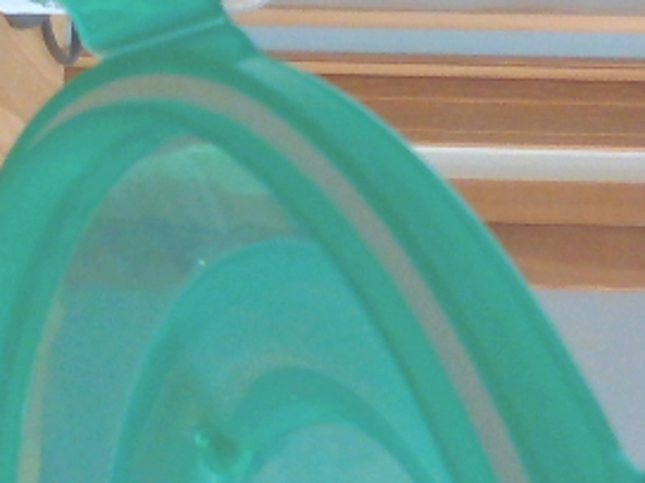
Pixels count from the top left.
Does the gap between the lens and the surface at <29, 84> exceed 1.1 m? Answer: no
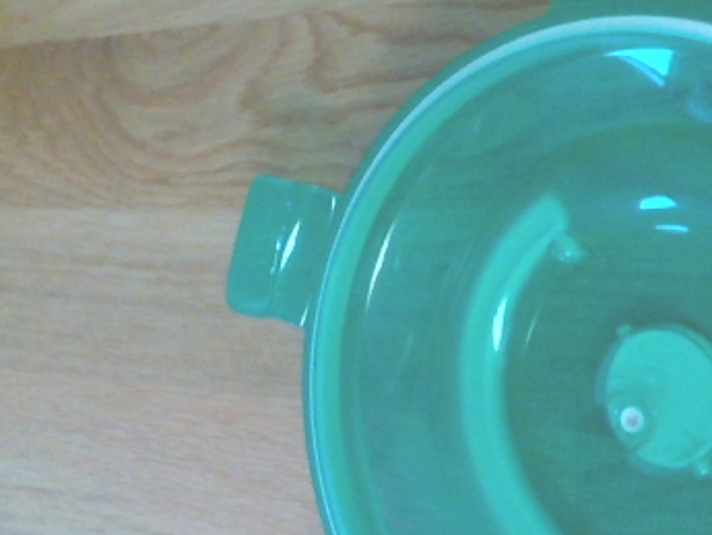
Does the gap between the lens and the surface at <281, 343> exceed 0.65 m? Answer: no
